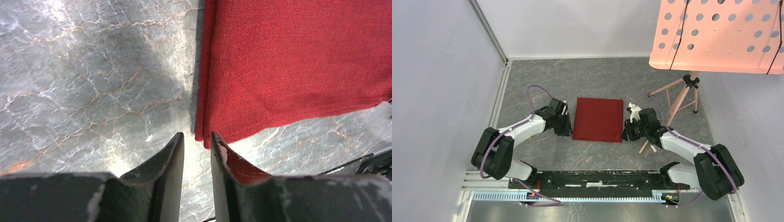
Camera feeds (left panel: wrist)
Projected onto the approach axis, the distance from the fingertips to the napkin at column 296, row 65 comes to 0.059m.
To grasp the napkin at column 296, row 65, the jaws have to slide right.
